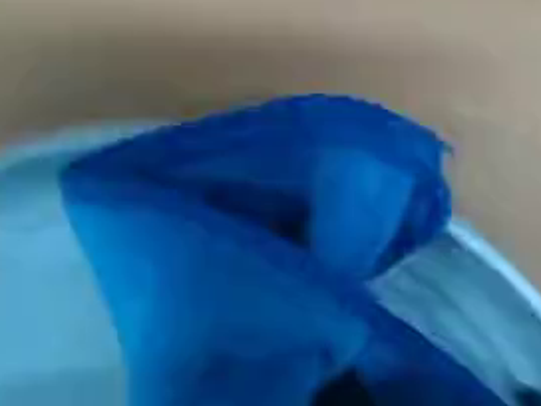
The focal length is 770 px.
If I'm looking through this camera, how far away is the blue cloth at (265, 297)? Roughly 12.6cm.
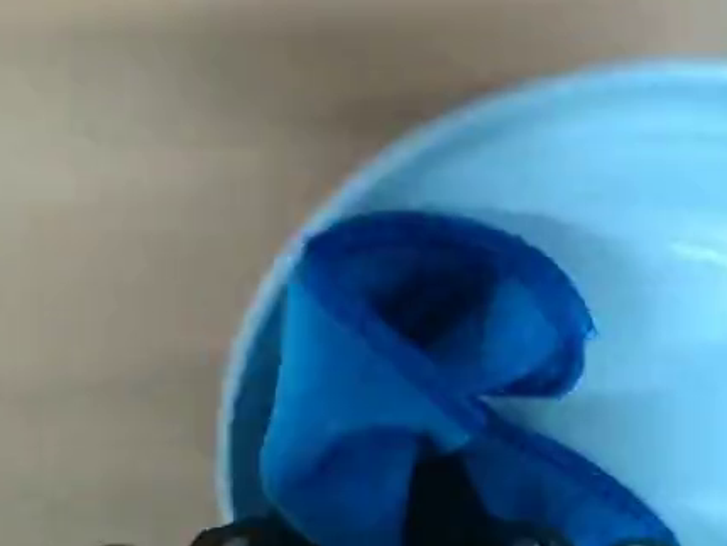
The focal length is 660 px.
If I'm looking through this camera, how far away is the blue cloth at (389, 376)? Roughly 12.6cm.
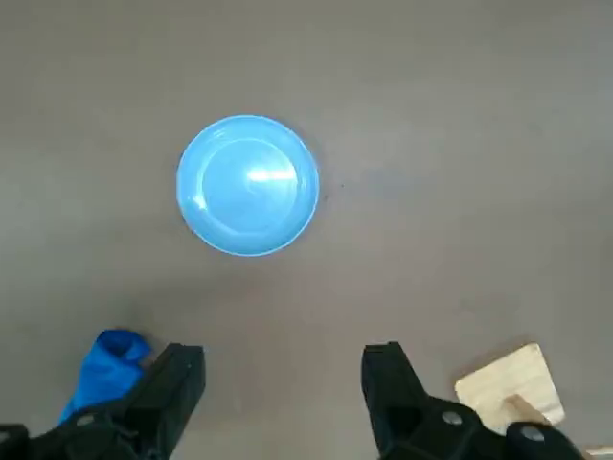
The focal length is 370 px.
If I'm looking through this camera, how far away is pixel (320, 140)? Roughly 54.8cm.
